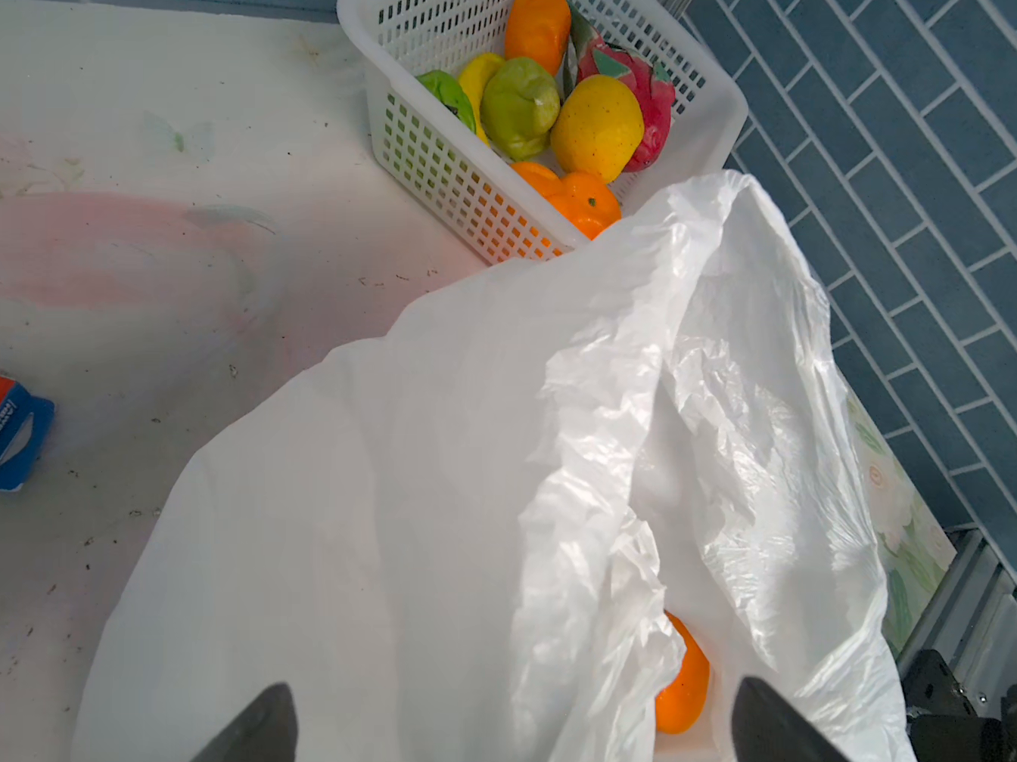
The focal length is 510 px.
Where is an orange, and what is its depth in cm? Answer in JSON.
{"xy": [684, 697], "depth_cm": 28.4}
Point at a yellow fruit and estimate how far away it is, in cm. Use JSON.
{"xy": [598, 130], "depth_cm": 40.6}
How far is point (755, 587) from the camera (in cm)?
22.6
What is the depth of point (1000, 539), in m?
0.60
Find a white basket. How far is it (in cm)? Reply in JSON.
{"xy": [427, 10], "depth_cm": 39.6}
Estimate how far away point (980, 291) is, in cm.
53.9
